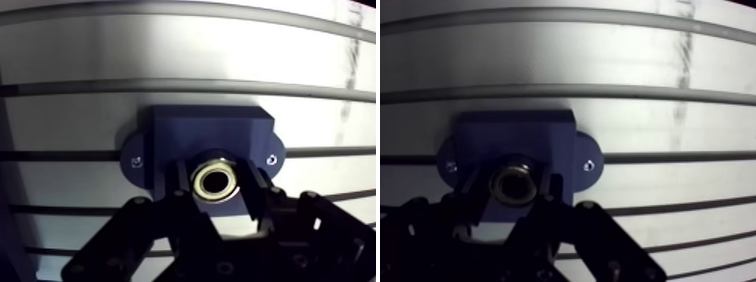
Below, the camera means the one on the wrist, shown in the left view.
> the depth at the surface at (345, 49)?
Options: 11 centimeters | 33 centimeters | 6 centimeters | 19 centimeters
19 centimeters
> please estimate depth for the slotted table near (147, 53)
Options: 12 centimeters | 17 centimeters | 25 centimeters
17 centimeters
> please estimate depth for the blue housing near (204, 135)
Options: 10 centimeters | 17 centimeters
17 centimeters
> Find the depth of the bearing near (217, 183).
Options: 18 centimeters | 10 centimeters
18 centimeters
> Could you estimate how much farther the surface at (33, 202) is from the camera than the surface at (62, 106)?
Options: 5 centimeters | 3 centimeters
3 centimeters
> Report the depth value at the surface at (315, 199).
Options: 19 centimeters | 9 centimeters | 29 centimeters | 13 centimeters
13 centimeters
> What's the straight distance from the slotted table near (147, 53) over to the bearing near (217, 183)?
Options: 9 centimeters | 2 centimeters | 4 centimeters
9 centimeters
